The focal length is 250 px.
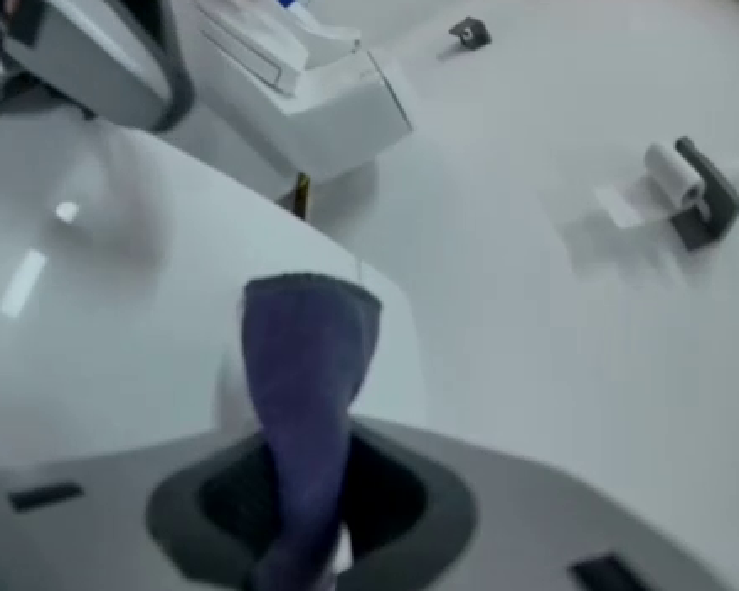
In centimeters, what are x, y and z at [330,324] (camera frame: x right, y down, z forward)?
(-1.4, 1.1, 9.3)

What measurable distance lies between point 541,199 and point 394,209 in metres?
0.386

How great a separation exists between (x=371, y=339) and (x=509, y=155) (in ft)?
2.359

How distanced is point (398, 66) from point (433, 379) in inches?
27.73

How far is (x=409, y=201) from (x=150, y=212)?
695 mm

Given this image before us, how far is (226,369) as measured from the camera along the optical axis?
0.132 m

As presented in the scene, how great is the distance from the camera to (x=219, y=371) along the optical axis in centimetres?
12.8

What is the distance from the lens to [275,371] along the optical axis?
0.088 meters

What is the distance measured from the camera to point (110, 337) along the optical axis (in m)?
0.080

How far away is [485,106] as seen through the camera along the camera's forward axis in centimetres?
71.3

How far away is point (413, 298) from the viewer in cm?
59.3

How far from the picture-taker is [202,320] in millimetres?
127

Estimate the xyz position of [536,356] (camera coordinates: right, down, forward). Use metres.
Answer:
(0.287, 0.101, 0.411)

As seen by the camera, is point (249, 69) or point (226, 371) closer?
point (226, 371)

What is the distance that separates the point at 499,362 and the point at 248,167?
2.603 ft

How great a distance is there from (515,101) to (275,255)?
904mm

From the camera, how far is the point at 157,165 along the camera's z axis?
12.0 centimetres

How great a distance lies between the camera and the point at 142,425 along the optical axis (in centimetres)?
8.2

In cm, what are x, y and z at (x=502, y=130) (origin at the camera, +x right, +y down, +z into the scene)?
(39.6, -45.8, 64.0)

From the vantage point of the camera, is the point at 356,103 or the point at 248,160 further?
the point at 248,160

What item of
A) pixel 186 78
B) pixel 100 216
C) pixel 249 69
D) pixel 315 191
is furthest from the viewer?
pixel 315 191

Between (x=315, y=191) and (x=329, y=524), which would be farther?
(x=315, y=191)

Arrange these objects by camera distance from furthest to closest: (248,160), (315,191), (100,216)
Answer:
(315,191), (248,160), (100,216)
